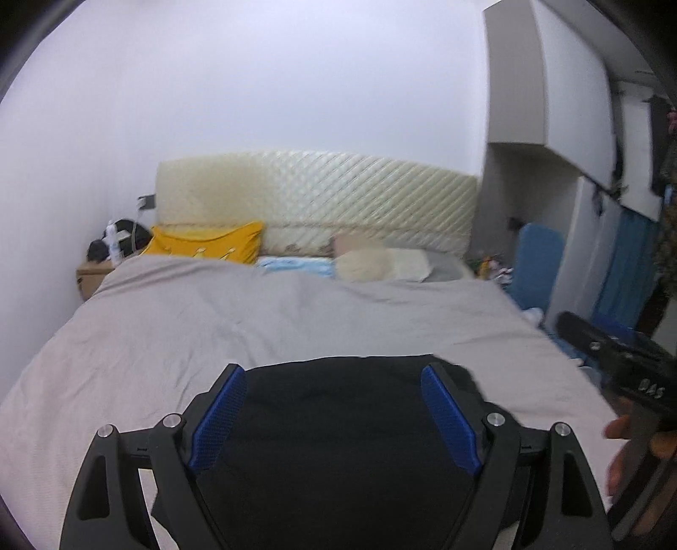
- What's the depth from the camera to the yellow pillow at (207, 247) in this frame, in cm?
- ~108.1cm
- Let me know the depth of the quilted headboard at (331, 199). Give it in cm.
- ~120.5cm
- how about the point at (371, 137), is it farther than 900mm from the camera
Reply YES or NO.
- YES
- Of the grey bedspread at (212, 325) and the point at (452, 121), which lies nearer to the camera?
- the grey bedspread at (212, 325)
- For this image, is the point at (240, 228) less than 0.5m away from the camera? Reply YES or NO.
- NO
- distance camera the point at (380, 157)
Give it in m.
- ~1.131m
